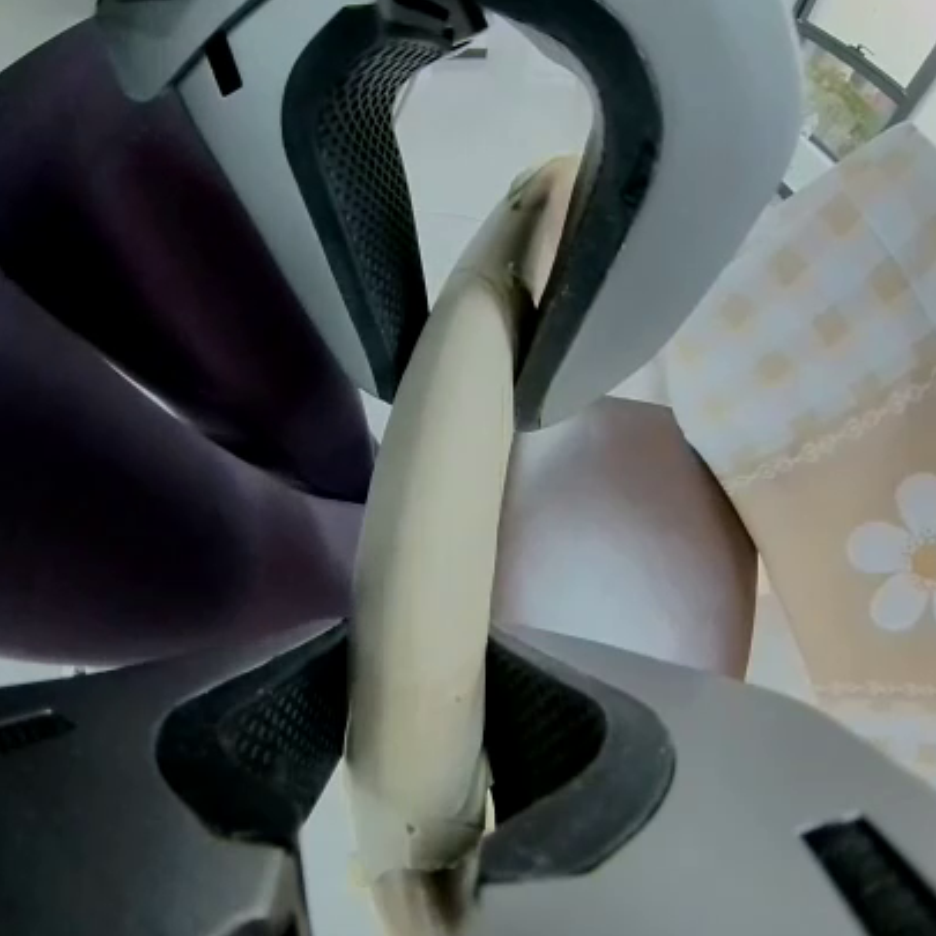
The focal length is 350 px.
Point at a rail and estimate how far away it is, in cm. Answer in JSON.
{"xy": [435, 539], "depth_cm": 7.3}
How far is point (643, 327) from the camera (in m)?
0.060
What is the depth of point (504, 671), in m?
0.075
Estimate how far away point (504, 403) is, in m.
0.087
